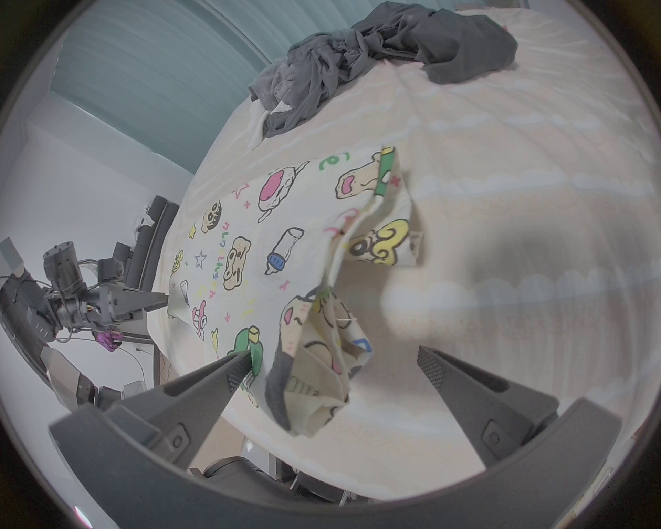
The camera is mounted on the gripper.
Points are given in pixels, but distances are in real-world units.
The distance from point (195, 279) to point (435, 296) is 24.5 centimeters.
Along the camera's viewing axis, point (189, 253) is 19.9 centimeters out.
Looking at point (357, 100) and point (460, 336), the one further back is point (357, 100).
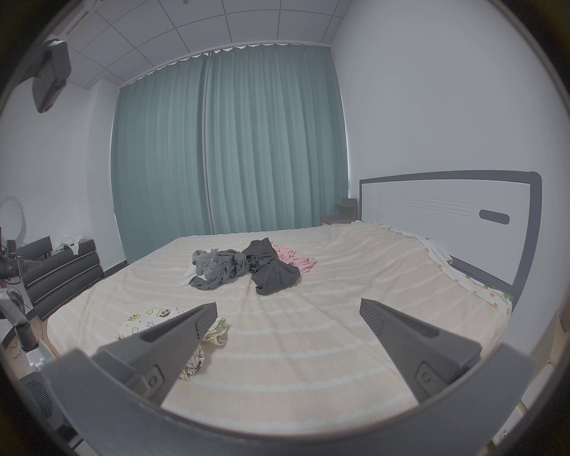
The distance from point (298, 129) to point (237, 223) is 131.0 centimeters.
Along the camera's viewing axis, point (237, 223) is 177.2 centimeters out.
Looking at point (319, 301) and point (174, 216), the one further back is point (174, 216).
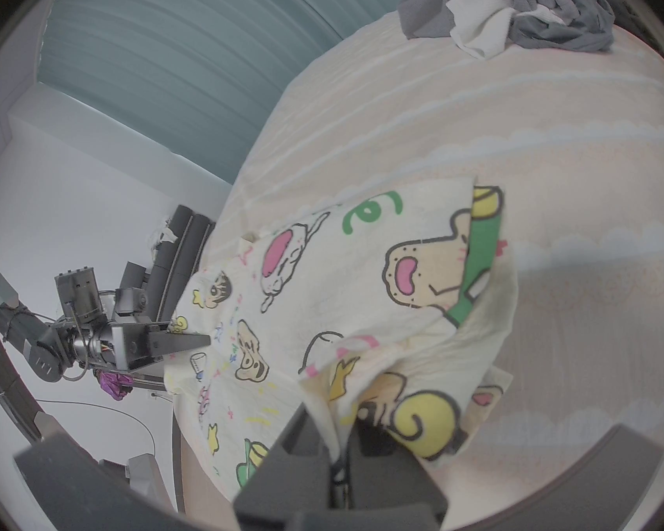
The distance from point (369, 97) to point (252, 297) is 28.4 centimeters.
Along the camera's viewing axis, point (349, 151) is 20.0 centimeters out.
